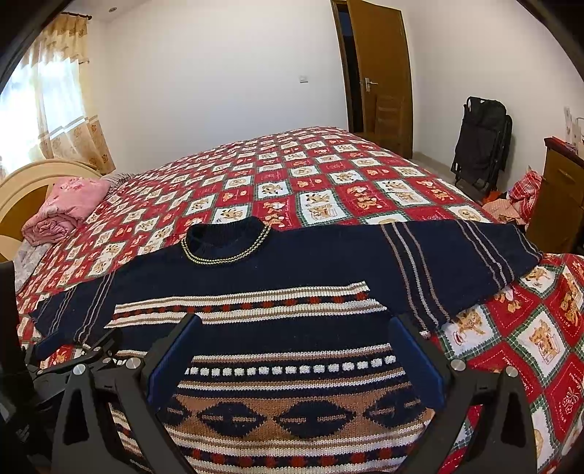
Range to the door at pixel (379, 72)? About 1.61m
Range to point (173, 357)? About 0.08m
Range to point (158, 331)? About 0.24m
